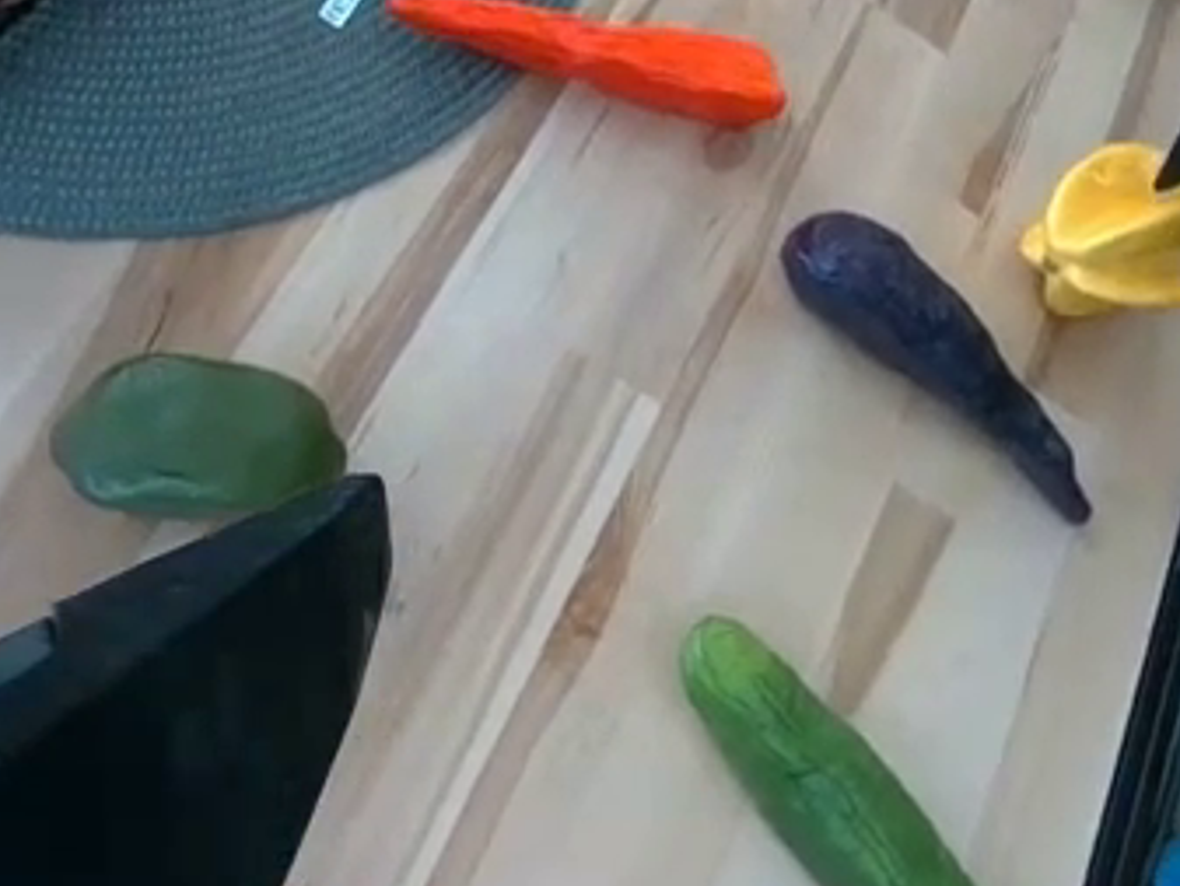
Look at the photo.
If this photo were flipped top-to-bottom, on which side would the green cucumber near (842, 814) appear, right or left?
right
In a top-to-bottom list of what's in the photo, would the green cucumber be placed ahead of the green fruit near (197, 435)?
no
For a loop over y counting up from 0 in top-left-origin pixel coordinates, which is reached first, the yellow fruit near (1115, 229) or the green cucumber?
the yellow fruit
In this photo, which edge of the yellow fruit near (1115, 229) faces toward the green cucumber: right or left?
left
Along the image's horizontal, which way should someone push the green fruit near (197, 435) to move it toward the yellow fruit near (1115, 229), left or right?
right
